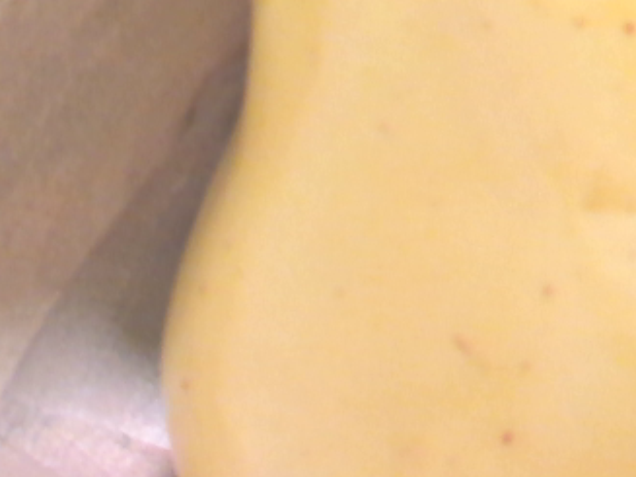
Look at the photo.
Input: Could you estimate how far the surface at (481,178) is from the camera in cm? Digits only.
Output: 9.5
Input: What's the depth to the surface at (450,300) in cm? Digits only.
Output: 9.6
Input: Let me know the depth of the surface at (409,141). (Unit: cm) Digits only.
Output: 9.6
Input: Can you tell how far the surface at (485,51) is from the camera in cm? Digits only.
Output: 9.4
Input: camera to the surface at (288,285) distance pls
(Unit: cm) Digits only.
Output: 10.1
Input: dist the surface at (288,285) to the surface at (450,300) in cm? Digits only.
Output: 1.4
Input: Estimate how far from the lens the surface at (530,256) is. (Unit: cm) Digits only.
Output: 9.5
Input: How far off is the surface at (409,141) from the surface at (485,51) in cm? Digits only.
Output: 0.9
